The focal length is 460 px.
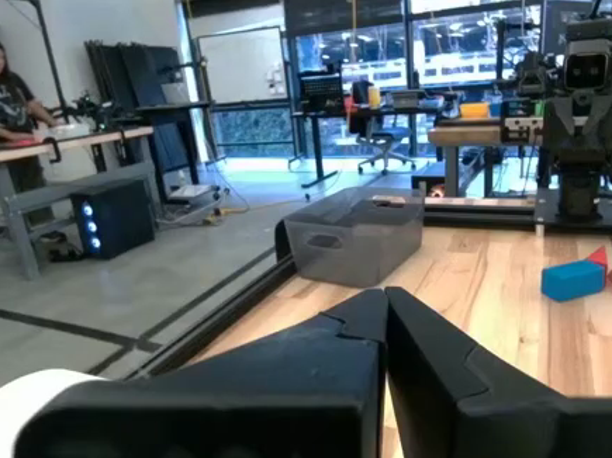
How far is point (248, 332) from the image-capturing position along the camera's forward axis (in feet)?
1.657

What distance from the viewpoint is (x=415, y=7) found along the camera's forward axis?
441.5cm

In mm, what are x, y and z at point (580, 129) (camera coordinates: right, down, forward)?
(315, -114, 499)

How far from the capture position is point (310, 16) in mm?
4879

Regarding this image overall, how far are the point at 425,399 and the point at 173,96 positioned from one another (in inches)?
200.20

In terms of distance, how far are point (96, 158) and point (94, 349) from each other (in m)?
2.167

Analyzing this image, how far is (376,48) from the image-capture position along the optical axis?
15.317ft

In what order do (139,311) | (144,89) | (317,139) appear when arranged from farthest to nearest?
(317,139) > (144,89) > (139,311)

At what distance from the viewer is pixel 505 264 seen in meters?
0.592

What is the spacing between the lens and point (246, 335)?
499mm

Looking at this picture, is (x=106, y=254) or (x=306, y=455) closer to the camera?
(x=306, y=455)

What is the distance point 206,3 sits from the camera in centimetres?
530.3

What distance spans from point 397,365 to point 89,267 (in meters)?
3.585

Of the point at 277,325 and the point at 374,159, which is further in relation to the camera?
the point at 374,159

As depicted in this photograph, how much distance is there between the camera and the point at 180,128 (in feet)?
15.450

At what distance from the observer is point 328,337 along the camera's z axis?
76mm

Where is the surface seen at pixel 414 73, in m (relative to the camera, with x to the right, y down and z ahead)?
(1.102, -1.575, 4.542)

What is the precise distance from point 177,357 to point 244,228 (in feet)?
11.142

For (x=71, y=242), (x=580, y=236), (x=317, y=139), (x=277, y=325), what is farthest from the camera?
(x=317, y=139)

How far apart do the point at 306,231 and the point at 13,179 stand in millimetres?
3307

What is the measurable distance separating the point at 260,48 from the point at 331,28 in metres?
0.829

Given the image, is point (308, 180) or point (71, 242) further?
point (308, 180)

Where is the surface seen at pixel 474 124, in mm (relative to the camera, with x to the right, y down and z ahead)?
(786, -487, 2063)
